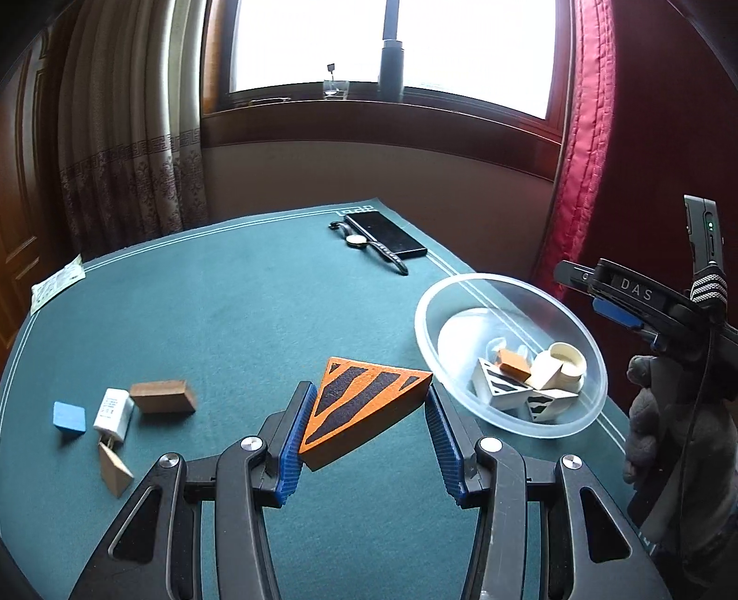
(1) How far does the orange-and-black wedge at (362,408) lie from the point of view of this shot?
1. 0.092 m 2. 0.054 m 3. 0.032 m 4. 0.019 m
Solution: 1.
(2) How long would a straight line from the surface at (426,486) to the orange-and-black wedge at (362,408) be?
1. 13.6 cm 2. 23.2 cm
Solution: 1.
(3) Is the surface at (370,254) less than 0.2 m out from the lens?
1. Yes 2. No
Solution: 2.
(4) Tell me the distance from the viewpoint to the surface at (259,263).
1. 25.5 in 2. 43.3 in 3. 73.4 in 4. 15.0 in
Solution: 4.
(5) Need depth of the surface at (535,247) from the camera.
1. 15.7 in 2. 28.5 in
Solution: 2.
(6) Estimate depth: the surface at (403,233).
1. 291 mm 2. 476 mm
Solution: 2.
